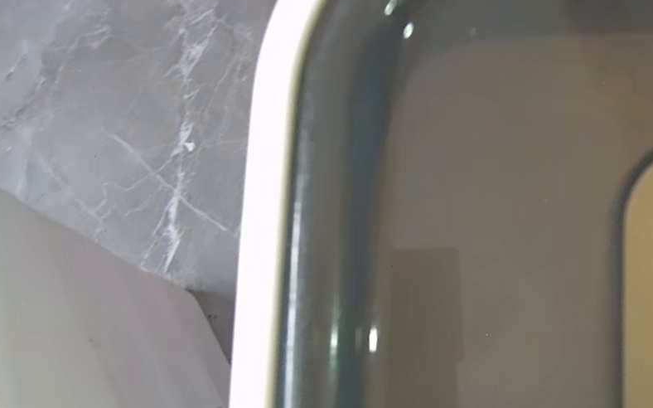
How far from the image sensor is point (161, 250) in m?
0.412

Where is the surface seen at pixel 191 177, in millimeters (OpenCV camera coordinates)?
(-91, -14, 426)

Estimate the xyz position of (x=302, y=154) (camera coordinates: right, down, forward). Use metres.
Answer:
(-0.002, -0.005, 0.071)

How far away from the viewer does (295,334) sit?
0.221 ft

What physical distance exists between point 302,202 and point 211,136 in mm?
374

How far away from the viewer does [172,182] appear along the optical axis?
0.427 meters

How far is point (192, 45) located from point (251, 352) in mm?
419

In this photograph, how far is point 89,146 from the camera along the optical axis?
445 millimetres

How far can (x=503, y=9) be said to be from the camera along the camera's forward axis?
0.076m

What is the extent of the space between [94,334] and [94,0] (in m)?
0.332

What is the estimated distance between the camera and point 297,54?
0.073 m

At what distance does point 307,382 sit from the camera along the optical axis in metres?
0.067

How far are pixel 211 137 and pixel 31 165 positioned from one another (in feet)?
0.415

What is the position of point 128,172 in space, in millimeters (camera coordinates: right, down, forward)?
(-134, -17, 434)

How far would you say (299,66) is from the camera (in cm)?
7.3

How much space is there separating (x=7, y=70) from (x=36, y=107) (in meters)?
0.036

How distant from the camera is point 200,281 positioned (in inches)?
15.80

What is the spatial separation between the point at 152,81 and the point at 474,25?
40.7 centimetres
